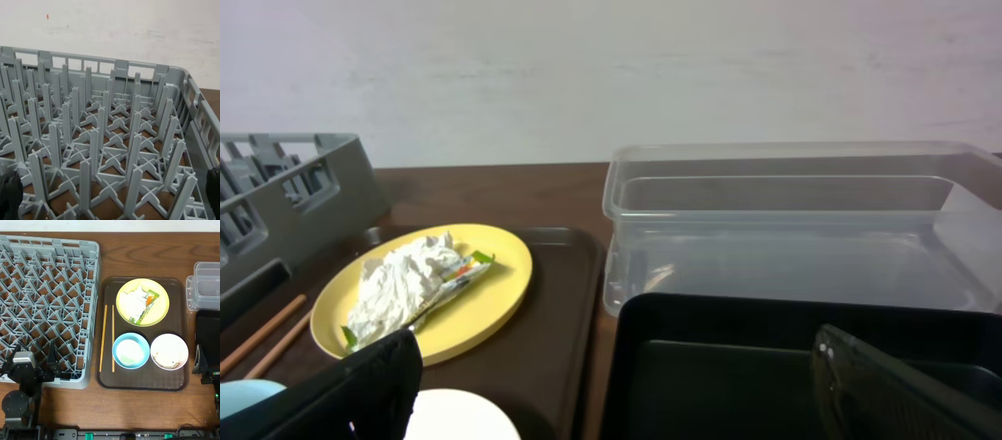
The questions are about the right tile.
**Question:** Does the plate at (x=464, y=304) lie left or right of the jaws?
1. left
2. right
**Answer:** 1. left

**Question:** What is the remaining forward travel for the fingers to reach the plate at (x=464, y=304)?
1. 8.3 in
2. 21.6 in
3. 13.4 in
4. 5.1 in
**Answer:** 1. 8.3 in

